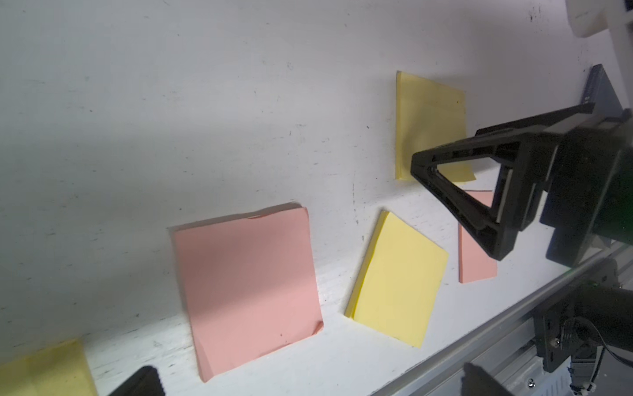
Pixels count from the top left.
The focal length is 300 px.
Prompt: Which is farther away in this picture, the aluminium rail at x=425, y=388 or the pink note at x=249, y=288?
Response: The aluminium rail

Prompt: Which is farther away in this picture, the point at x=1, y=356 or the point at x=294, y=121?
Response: The point at x=294, y=121

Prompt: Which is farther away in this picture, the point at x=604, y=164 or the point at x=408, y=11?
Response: The point at x=408, y=11

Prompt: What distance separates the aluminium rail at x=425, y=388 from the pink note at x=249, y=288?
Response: 17.8 cm

